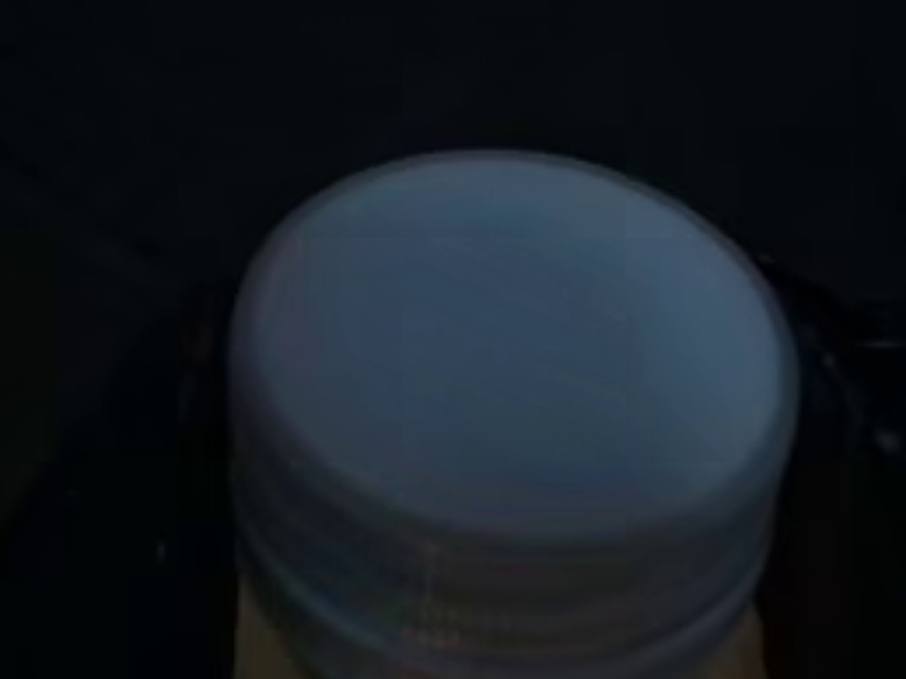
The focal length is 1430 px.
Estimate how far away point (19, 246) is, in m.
0.57
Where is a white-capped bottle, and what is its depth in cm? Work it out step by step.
Pixel: (512, 460)
Endpoints: (246, 580), (753, 613)
Apparent size = √((753 - 246)² + (613 - 580)²) = 508 px
Actual size ≈ 2.9 cm
Distance = focal length · actual size / apparent size = 1430 · 2.9 / 508 = 8.2 cm
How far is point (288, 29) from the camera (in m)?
0.54
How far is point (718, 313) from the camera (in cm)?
8.5
